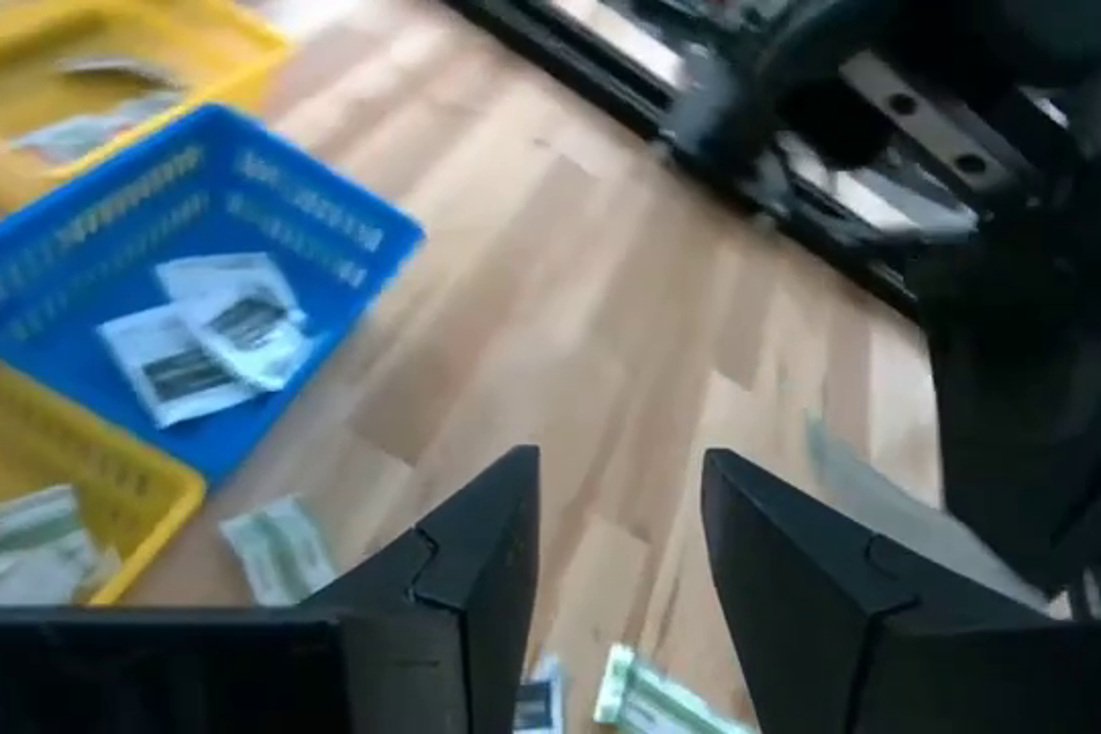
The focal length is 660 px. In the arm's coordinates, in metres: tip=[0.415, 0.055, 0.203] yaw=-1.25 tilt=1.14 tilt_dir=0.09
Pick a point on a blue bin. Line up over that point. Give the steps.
Blue bin: at (194, 243)
Going straight down, the gripper lands: below the picture
Gap right in the picture ≈ -0.127 m
Gap up in the picture ≈ 0.196 m
Picture right, in the arm's axes = (cos(yaw), sin(yaw)) = (cos(-1.25), sin(-1.25)) = (0.315, -0.949)
Picture up, in the arm's axes = (-sin(yaw), cos(yaw)) = (0.949, 0.315)
Move = gap right · picture right + gap up · picture up = -0.127 · (0.315, -0.949) + 0.196 · (0.949, 0.315) = (0.146, 0.182) m
Target = tip + move = (0.415, 0.055) + (0.146, 0.182) = (0.561, 0.237) m
Distance to move = √(0.146² + 0.182²) = 0.233 m
Lined up to begin with (within 0.02 m)? 0.233 ≥ 0.02, so no
